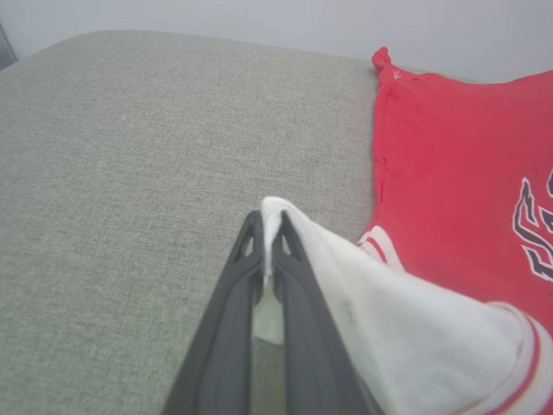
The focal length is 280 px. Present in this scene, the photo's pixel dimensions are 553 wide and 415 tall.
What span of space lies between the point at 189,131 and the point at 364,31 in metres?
0.47

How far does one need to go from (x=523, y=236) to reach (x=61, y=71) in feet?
1.39

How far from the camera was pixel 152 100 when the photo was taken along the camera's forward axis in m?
0.24

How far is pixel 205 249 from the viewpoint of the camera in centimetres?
15.6

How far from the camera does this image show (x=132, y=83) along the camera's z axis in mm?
261

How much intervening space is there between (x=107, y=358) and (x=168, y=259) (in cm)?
5.1

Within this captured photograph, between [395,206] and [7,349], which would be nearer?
[7,349]

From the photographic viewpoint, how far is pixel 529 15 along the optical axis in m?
0.46

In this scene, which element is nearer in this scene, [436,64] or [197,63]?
[197,63]

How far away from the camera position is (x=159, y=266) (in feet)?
0.49

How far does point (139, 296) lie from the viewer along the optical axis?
5.51 inches

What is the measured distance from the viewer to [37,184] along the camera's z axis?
0.17 metres

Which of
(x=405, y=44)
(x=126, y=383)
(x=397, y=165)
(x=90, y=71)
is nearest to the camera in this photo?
(x=126, y=383)

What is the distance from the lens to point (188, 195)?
17.6 cm

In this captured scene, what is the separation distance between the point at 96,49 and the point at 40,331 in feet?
1.08

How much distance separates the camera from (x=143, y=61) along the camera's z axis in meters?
0.30

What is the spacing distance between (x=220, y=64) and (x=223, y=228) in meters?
0.23

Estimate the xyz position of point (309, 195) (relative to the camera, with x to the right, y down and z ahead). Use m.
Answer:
(0.021, -0.008, 0.185)

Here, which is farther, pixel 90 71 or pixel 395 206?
pixel 90 71

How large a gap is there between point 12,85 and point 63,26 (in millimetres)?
467

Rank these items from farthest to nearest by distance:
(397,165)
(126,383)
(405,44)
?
(405,44) > (397,165) > (126,383)

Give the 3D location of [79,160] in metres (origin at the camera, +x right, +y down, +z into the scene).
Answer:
(-0.135, -0.032, 0.189)

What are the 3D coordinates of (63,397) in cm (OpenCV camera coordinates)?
(-8.9, 8.0, 11.5)
